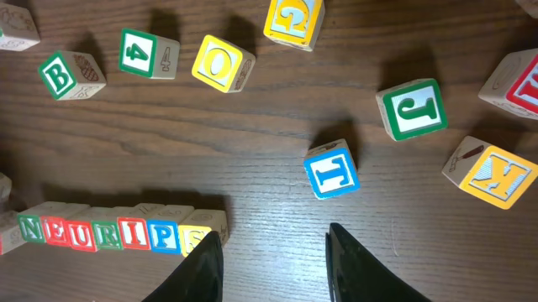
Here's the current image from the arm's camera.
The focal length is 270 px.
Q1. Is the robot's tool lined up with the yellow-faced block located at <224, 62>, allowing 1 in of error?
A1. nope

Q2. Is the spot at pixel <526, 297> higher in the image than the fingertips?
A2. nope

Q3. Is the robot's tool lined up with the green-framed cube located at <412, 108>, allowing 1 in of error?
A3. nope

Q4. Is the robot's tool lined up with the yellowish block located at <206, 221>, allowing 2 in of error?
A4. nope

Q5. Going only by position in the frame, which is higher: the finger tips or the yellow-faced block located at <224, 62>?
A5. the yellow-faced block located at <224, 62>

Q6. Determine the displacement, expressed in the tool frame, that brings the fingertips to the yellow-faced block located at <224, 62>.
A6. left: 1.1 in, up: 1.9 in, forward: 4.6 in

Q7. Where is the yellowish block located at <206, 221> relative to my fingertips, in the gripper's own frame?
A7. left: 1.9 in, down: 2.9 in, forward: 4.2 in

